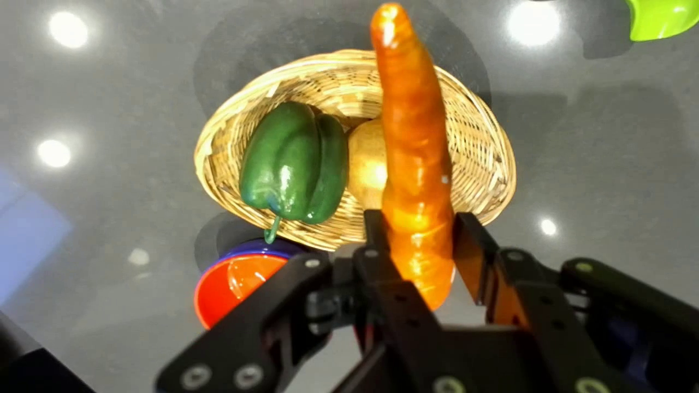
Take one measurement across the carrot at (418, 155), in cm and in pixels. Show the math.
Real size ≈ 2.4 cm
Endpoints: (387, 158), (449, 154)
Size in pixels = √((449 − 387)² + (158 − 154)²) = 62 px
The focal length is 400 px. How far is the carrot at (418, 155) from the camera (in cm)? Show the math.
Distance from the camera = focal length × real size ÷ size in pixels = 400 × 2.4 ÷ 62 = 15.5 cm
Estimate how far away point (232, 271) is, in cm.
41.5
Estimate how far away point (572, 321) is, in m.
0.090
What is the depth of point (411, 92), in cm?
14.3
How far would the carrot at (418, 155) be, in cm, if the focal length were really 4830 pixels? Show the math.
Distance from the camera = focal length × real size ÷ size in pixels = 4830 × 2.4 ÷ 62 = 187.0 cm
